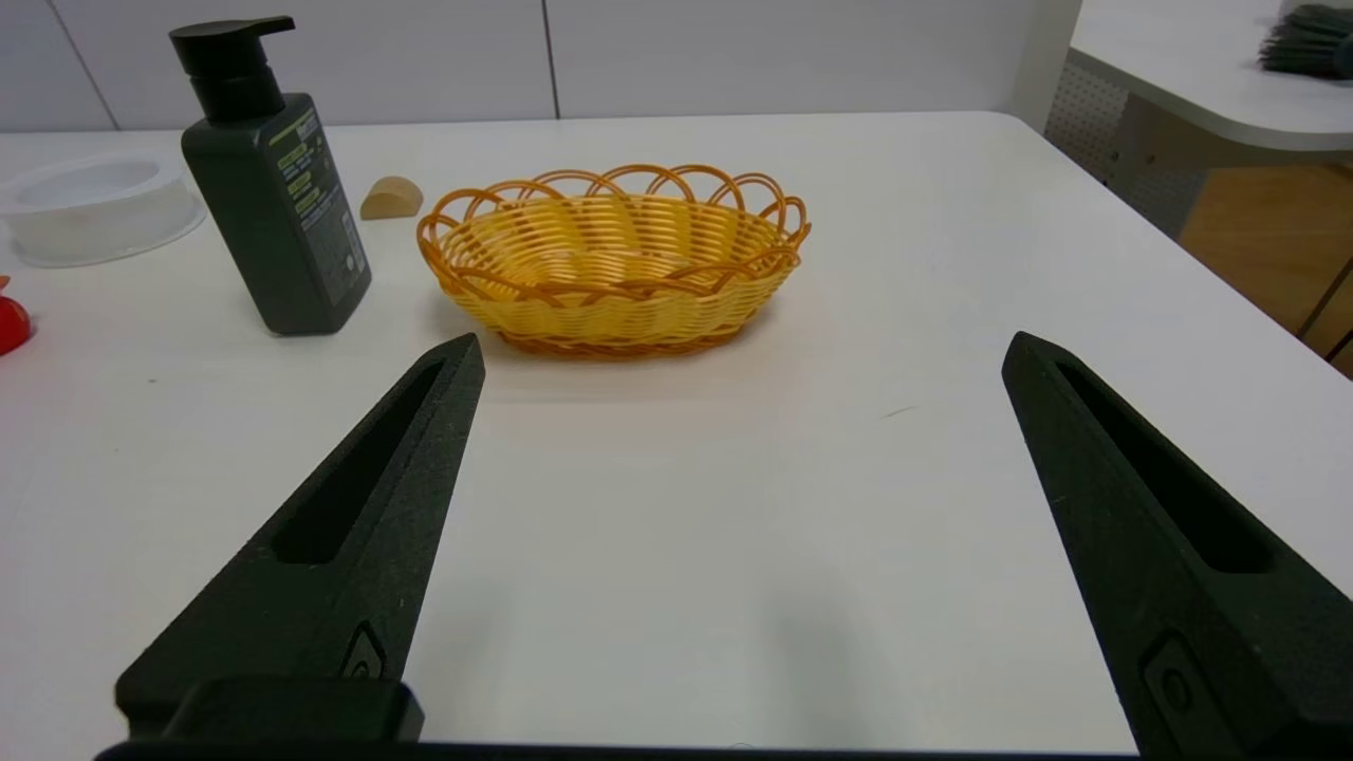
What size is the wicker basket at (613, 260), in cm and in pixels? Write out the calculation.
Real span ≈ 15.8 cm
Edges: (435, 274), (799, 250)
Span in pixels = √((799 - 435)² + (274 - 250)²) = 365 px
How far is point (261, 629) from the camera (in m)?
0.064
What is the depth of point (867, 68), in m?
0.589
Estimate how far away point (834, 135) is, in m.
0.558
